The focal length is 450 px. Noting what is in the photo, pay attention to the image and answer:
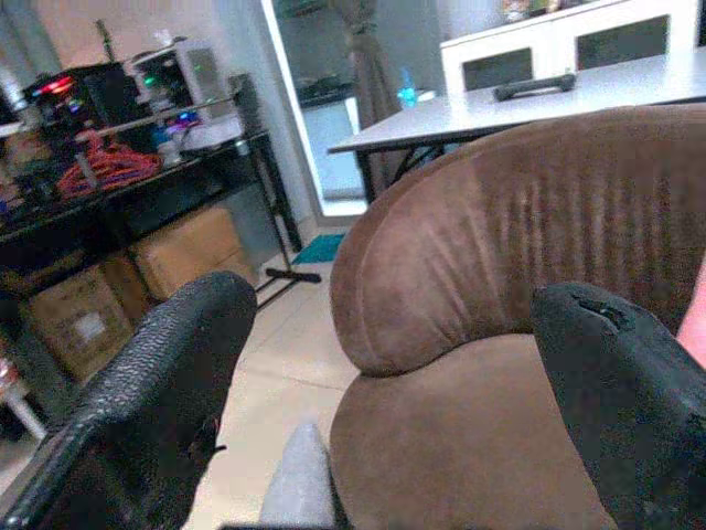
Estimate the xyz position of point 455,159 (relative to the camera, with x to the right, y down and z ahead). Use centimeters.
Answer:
(18.1, -21.0, 86.5)

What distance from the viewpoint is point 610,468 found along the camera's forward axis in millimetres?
74

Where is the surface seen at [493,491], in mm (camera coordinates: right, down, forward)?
(162, 275, 550)

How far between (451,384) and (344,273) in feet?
0.861

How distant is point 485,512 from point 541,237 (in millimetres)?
459

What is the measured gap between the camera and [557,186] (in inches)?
30.32

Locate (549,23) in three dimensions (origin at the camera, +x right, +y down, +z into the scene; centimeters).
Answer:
(56.7, -73.9, 133.9)

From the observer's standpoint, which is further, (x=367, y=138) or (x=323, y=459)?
(x=367, y=138)

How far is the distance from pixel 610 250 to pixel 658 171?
137 millimetres

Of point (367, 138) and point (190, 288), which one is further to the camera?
point (367, 138)

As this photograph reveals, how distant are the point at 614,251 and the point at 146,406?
2.619 ft

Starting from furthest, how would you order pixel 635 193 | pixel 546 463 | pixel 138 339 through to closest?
1. pixel 635 193
2. pixel 546 463
3. pixel 138 339

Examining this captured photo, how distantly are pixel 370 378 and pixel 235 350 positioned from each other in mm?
776

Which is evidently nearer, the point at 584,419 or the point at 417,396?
the point at 584,419

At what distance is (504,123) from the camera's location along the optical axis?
0.943 meters

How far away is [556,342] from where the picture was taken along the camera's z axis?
0.090 metres

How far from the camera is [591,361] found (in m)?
0.076

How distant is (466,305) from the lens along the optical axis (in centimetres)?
83.9

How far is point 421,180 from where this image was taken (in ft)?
2.787

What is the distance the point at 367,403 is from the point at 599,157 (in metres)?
0.568

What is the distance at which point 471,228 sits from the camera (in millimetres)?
820

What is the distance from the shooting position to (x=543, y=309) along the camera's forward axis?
3.89 inches

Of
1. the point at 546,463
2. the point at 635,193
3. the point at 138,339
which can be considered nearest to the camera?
the point at 138,339
